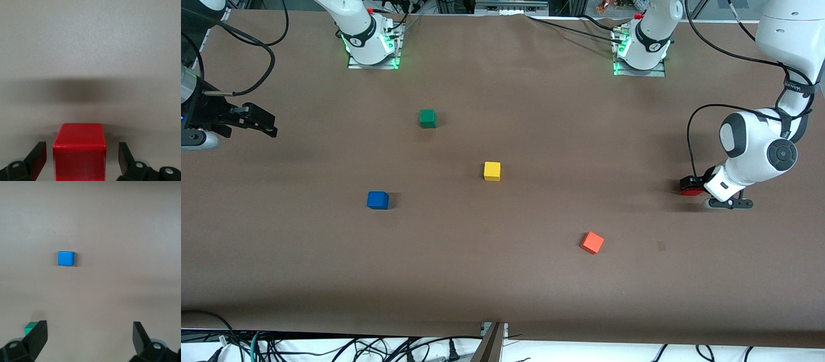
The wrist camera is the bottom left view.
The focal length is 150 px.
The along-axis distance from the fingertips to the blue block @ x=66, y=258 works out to 36.1 centimetres.
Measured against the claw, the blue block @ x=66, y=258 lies left.
